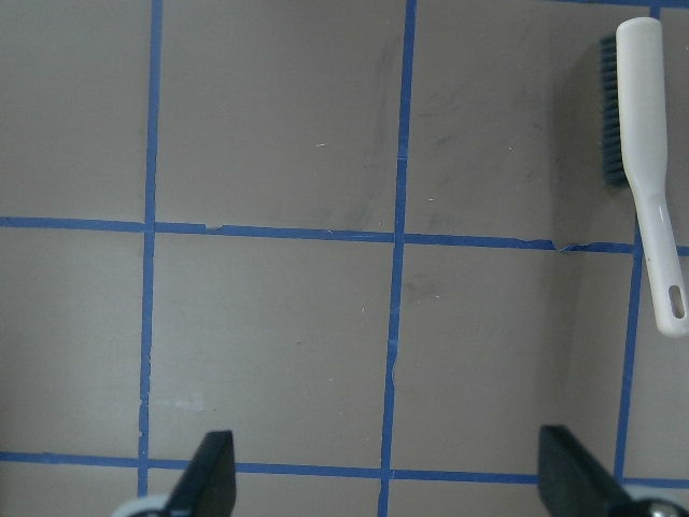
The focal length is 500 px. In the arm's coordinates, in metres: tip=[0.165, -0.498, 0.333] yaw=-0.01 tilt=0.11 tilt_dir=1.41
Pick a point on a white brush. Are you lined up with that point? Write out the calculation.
White brush: pixel (648, 163)
Spot straight below the gripper: (357, 319)
Gap right in the picture: about 0.257 m
Gap up in the picture: about 0.137 m
Picture right, in the arm's axes = (cos(yaw), sin(yaw)) = (cos(-0.01), sin(-0.01)) = (1.000, -0.010)
Picture up, in the arm's axes = (-sin(yaw), cos(yaw)) = (0.010, 1.000)
Move = gap right * picture right + gap up * picture up = 0.257 * (1.000, -0.010) + 0.137 * (0.010, 1.000) = (0.258, 0.134) m
Goal = tip + move = (0.165, -0.498) + (0.258, 0.134) = (0.423, -0.364) m
Length of the move = sqrt(0.258^2 + 0.134^2) = 0.291 m
Lined up (within 0.02 m)? 0.291 >= 0.02, so no
